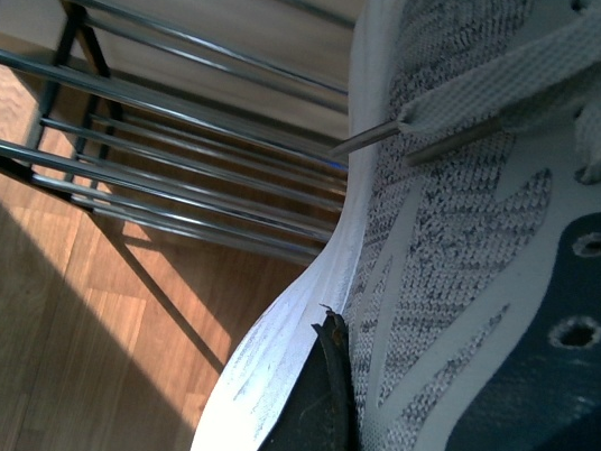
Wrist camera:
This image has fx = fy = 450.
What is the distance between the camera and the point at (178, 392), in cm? roughly 74 centimetres
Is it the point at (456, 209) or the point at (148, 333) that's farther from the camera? the point at (148, 333)
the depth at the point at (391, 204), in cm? roughly 9 centimetres
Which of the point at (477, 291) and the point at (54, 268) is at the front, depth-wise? the point at (477, 291)
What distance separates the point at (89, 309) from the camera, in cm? roughly 71 centimetres
